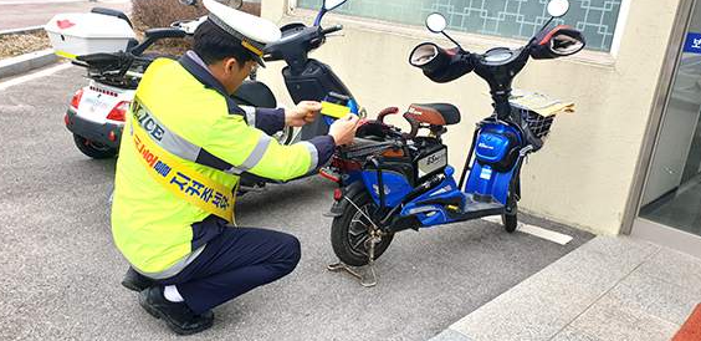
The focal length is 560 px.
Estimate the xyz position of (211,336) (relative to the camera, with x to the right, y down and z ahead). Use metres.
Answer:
(-0.69, 0.83, 2.79)

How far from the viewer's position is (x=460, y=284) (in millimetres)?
3562

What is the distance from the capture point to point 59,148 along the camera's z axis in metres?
5.28

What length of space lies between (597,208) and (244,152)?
3235 mm

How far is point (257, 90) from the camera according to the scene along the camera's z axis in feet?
15.3

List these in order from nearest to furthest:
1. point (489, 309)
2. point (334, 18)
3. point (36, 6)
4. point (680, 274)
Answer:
point (489, 309), point (680, 274), point (334, 18), point (36, 6)

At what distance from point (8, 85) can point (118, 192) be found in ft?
19.4

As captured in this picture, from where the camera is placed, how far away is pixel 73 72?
28.2 feet

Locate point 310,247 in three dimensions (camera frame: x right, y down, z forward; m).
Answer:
(-0.28, 0.54, 3.92)

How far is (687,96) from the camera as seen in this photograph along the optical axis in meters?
4.14

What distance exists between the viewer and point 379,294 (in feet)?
11.0

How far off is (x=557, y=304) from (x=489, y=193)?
41.4 inches

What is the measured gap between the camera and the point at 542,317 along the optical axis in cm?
302

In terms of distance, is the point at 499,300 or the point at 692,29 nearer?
the point at 499,300

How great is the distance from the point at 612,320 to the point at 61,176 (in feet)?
13.9

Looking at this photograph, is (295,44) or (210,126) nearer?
(210,126)

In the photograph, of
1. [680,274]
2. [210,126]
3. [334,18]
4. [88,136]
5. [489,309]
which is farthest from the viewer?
[334,18]

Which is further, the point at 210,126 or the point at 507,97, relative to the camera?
the point at 507,97

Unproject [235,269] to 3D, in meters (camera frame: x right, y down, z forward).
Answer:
(-0.55, 0.47, 2.69)

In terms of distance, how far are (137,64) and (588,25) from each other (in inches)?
144

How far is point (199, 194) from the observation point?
97.7 inches

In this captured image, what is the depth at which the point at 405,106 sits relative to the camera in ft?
17.8

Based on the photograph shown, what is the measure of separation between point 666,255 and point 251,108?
317cm
